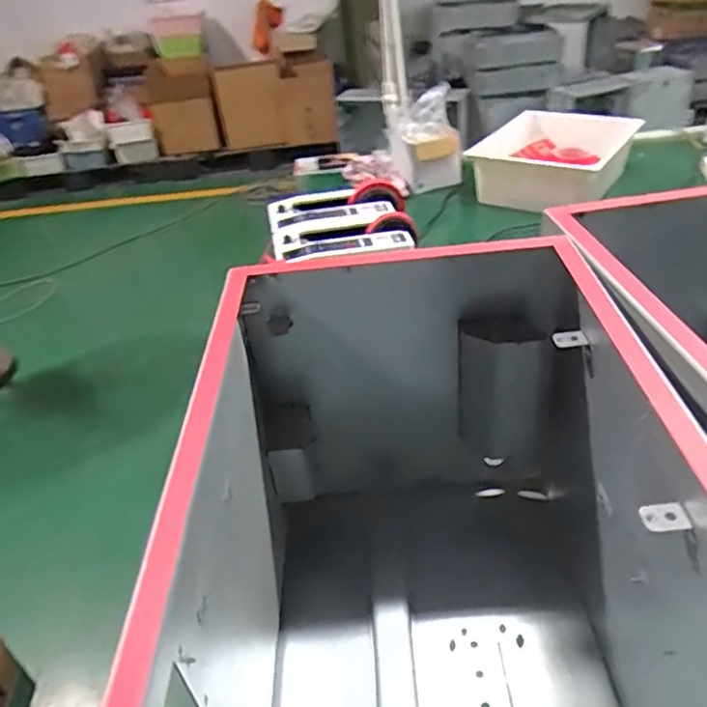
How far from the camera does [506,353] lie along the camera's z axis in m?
0.589

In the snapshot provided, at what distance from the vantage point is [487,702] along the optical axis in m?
0.539

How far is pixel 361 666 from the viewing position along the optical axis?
24.96 inches

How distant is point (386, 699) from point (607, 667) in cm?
19.5

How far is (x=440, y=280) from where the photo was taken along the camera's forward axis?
1.901 ft

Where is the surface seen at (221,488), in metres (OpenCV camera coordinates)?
(-0.092, 0.094, 0.441)

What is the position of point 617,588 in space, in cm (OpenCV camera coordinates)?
(22.2, 19.8, 53.0)

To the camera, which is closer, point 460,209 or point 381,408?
point 381,408

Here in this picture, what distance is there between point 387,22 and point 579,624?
4.685ft

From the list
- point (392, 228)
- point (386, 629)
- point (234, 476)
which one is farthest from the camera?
point (392, 228)

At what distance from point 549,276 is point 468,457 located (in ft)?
0.792

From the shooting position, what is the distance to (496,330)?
62.4 cm

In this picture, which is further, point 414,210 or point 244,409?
point 414,210

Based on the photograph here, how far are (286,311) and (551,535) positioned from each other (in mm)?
389

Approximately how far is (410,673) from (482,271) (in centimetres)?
36.9

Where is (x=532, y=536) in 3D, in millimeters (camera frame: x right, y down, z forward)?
(201, 206, 709)

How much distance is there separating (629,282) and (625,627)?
0.288 meters

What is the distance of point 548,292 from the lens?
595 millimetres

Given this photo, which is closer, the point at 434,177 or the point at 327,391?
the point at 327,391

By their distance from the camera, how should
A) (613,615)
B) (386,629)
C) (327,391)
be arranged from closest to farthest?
1. (613,615)
2. (386,629)
3. (327,391)

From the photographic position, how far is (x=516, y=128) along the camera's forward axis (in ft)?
4.788

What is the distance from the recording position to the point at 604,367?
515mm

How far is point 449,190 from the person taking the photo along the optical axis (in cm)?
146.2
